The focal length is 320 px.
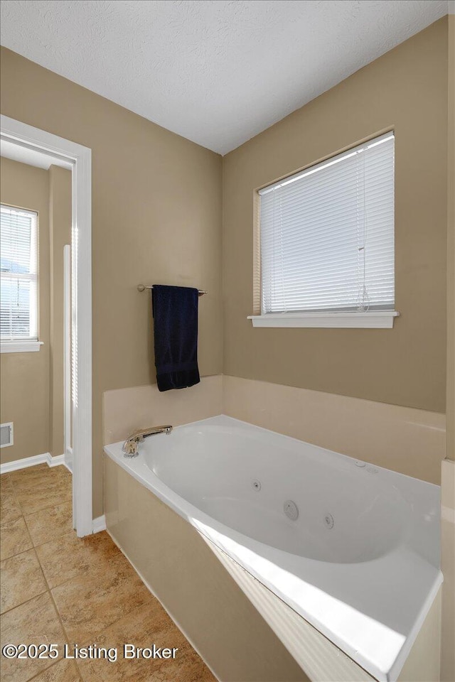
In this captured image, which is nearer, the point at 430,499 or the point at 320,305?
the point at 430,499

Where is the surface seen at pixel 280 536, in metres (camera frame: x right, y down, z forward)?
(0.29, 1.07, 1.75)

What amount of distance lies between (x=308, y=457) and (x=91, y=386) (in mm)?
1304

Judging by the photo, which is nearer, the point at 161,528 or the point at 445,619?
the point at 445,619

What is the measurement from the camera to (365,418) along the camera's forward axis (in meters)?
1.68

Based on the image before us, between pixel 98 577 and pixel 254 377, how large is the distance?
143 centimetres

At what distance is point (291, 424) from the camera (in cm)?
204

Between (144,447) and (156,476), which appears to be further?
(144,447)

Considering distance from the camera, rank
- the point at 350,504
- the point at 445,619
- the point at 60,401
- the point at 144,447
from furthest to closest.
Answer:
the point at 60,401 > the point at 144,447 > the point at 350,504 > the point at 445,619

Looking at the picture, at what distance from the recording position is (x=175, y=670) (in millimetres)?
1161

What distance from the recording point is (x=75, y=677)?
1.14 meters

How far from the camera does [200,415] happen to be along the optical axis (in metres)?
2.45

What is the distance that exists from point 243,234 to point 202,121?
2.49ft

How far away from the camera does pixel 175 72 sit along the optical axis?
1.71 m

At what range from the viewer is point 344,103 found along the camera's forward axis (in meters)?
1.74

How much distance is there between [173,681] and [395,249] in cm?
196

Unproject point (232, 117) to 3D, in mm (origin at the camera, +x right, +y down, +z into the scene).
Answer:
(34, -1442, 2076)

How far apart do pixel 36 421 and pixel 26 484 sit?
550 mm

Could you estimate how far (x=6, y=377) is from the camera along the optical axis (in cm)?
264

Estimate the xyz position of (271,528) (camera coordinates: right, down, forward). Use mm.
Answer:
(247, 1057, 1816)

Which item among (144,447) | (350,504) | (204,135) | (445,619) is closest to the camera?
(445,619)

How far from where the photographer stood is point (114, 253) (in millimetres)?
1957

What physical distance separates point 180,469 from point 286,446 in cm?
69
